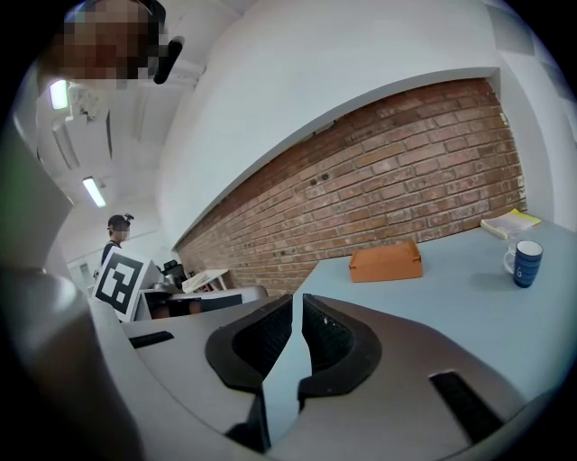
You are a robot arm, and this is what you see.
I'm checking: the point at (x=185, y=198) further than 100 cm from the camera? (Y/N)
Y

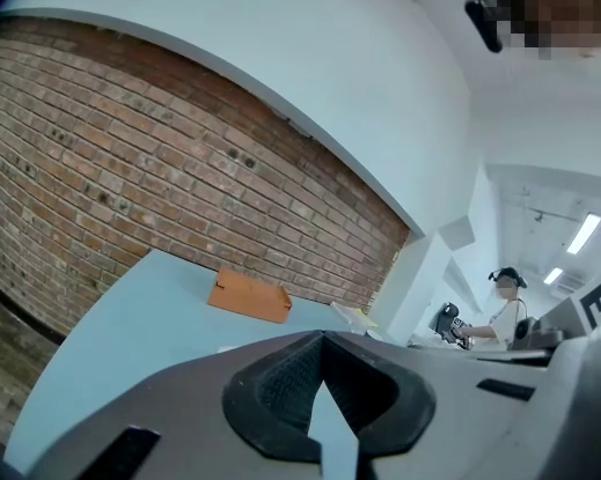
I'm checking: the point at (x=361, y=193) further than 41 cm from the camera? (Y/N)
Y

